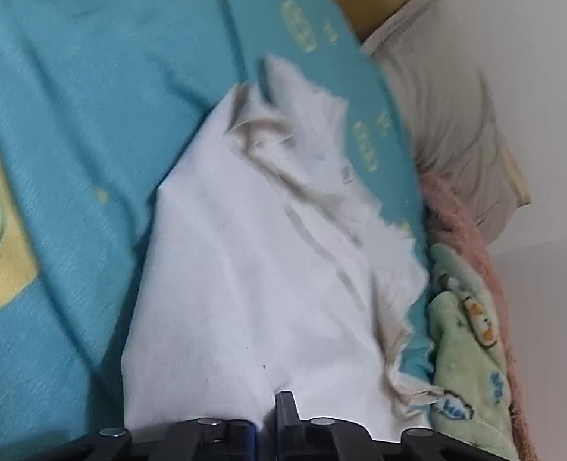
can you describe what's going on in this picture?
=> a rumpled piece of white fabric is lying on a teal sheet with yellow designs. off to the right there's a greyish pillow, something pink and fuzzy, and a light green cloth with a colorful print, all next to a pale wall. black parts of the gripper show along the bottom edge.
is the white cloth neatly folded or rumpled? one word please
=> rumpled
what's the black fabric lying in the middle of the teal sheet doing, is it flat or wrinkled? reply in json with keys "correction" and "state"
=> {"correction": "the fabric in the middle is white, not black", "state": "wrinkled"}
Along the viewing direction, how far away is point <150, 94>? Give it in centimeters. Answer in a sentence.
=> The depth is 21.9 centimeters.
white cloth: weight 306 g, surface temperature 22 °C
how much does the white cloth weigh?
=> 306 g
